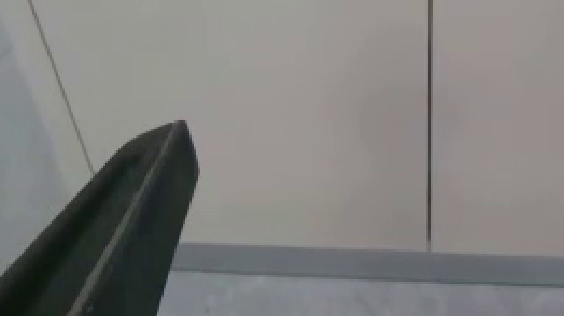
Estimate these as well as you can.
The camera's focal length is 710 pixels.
Depth of the cupboard doors near (431,13) from the viewer? No need to be exact. Tell me briefly.
The cupboard doors near (431,13) sit 68 centimetres from the camera.

What's the camera depth reading for the surface at (252,168)? No need to be exact. Use a full sentence.
The surface at (252,168) has a depth from the camera of 86 centimetres.

Find the distance between the surface at (76,7) and the camera. No need to be exact. Tell me briefly.
The depth at the surface at (76,7) is 76 centimetres.

Let me know the depth of the surface at (483,198). No need to be exact. Use a full sentence.
The z-distance from the camera to the surface at (483,198) is 82 centimetres.

Work out how far the surface at (483,198) is from the cupboard doors near (431,13). No need to be exact. Use a full sentence.
Measured in 3D, the distance from the surface at (483,198) to the cupboard doors near (431,13) is 25 centimetres.

Taking depth into account, what's the distance between the surface at (33,164) and the surface at (104,59)? No need to be exact. Use a full sentence.
Taking depth into account, the surface at (33,164) and the surface at (104,59) are 15 centimetres apart.

